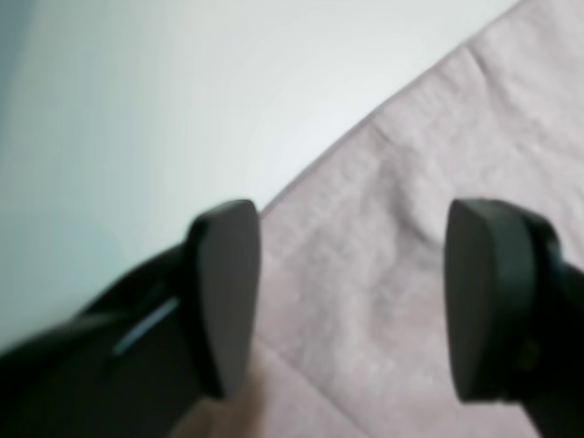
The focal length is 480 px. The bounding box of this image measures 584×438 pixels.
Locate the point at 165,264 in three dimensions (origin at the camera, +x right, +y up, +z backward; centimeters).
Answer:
(-2.1, -0.8, -8.6)

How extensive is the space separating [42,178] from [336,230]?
9.9 cm

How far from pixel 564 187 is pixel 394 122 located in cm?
8.8

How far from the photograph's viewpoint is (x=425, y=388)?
0.170 meters

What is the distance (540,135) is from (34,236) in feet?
0.681

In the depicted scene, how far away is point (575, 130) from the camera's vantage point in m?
0.218

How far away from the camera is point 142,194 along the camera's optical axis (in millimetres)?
171

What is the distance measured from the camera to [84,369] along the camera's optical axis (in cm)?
6.3

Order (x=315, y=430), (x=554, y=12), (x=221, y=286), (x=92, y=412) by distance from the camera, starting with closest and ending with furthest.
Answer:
(x=92, y=412)
(x=221, y=286)
(x=315, y=430)
(x=554, y=12)

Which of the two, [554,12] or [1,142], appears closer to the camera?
[1,142]

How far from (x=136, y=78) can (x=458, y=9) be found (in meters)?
0.146

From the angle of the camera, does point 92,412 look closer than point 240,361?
Yes

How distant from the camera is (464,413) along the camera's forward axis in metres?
0.170

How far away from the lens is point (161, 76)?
0.603ft

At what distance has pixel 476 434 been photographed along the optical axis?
0.555 feet

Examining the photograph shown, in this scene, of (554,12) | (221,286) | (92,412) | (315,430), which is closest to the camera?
(92,412)

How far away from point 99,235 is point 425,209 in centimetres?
12.0

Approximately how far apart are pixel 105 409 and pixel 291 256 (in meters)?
0.113

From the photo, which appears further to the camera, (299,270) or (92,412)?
(299,270)

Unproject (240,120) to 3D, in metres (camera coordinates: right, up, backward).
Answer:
(-0.018, 0.036, -0.185)

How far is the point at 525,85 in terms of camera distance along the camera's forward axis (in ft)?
0.714

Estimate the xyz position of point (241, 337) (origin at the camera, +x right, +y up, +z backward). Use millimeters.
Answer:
(-10, -25, -100)

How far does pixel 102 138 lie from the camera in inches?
6.84
